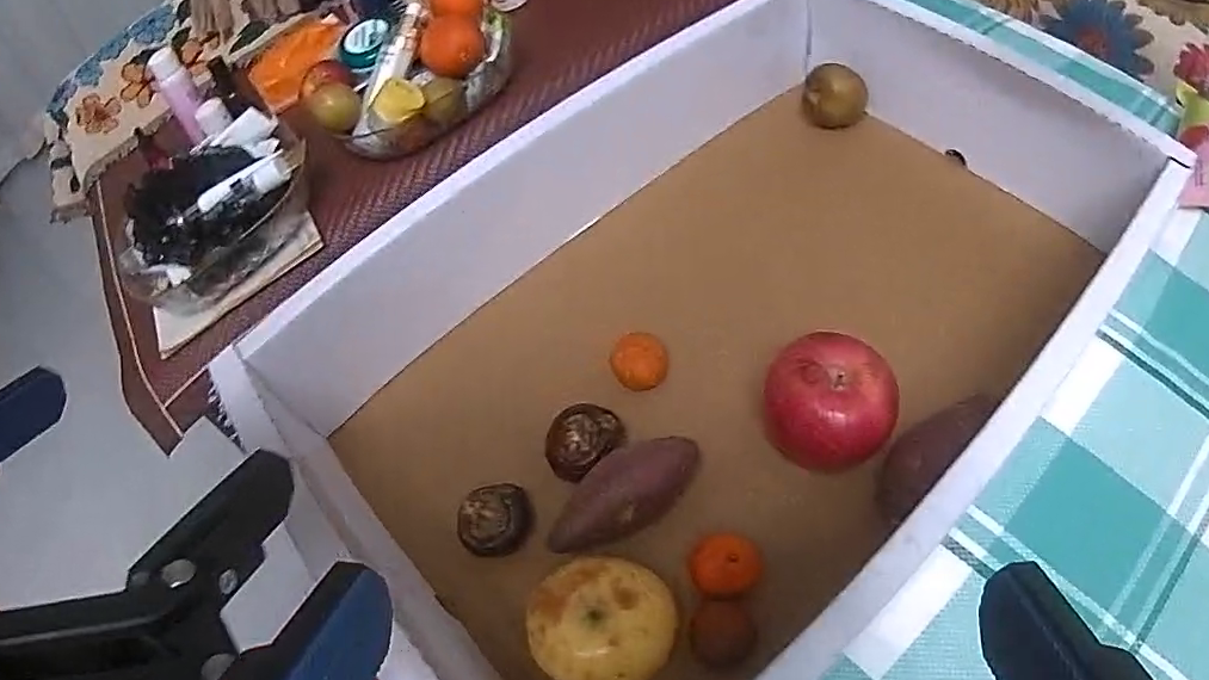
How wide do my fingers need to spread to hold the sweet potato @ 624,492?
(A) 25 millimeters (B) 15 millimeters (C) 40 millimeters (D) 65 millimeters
(C) 40 millimeters
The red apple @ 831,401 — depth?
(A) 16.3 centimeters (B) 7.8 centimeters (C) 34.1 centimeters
(C) 34.1 centimeters
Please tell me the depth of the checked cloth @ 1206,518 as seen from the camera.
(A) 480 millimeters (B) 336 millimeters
(B) 336 millimeters
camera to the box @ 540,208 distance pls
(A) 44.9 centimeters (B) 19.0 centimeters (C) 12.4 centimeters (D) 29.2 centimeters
(A) 44.9 centimeters
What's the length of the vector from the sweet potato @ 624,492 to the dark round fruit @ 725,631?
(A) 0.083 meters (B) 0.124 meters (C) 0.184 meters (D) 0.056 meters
(A) 0.083 meters
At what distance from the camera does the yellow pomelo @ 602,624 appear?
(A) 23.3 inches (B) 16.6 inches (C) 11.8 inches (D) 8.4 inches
(C) 11.8 inches
